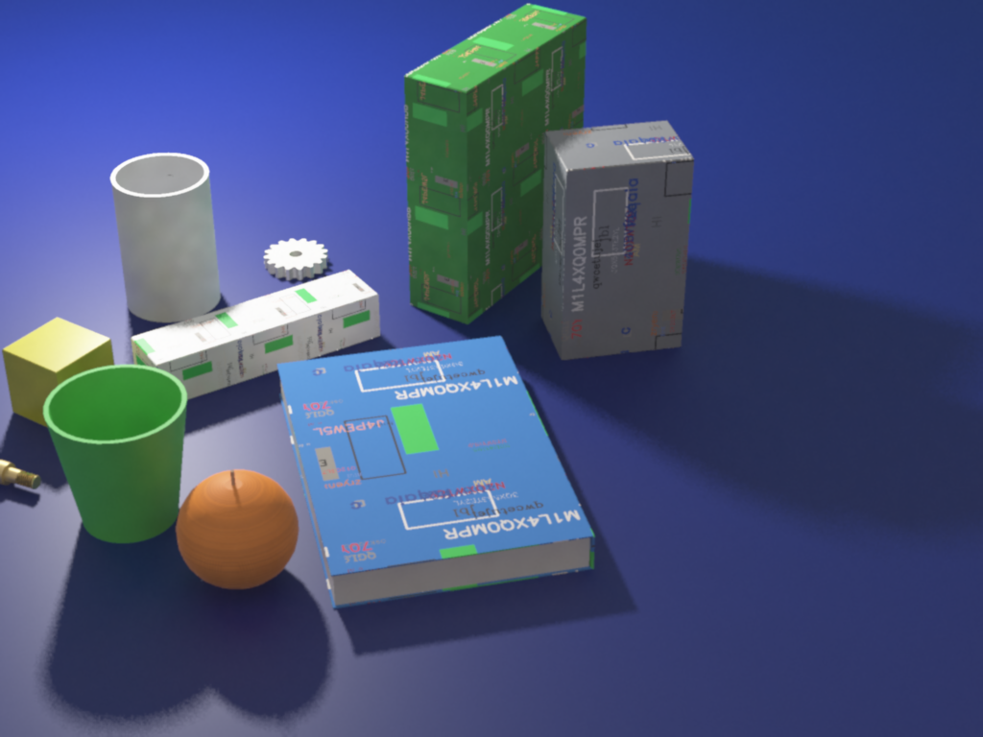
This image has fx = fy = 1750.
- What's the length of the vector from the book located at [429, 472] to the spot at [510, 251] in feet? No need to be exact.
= 1
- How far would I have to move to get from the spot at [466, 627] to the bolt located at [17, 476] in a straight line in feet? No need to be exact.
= 1
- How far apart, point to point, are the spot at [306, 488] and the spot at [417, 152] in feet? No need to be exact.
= 1
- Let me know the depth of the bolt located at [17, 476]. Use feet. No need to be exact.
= 4
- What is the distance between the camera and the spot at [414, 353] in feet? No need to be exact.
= 4
